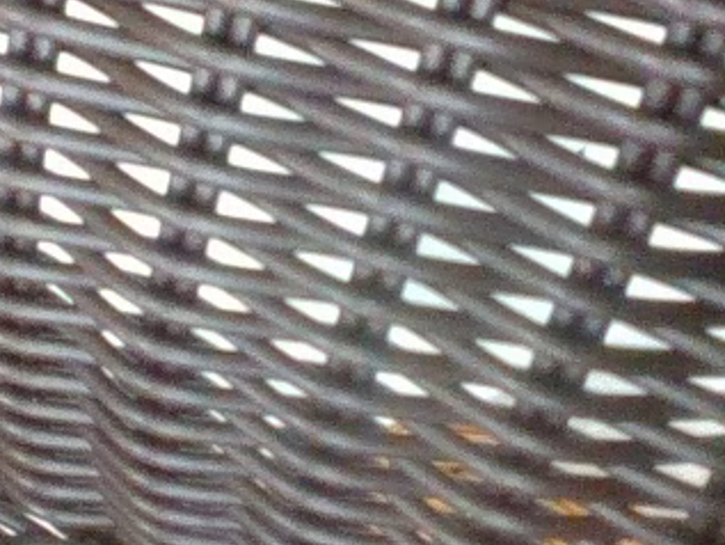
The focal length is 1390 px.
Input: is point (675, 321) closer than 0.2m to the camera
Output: Yep.
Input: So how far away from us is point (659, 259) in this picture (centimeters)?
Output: 15.6cm.
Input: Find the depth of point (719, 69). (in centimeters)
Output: 14.7cm.
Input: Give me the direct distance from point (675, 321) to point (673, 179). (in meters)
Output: 0.016m.
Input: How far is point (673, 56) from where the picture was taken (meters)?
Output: 0.148m.
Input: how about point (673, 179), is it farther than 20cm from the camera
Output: Nope.
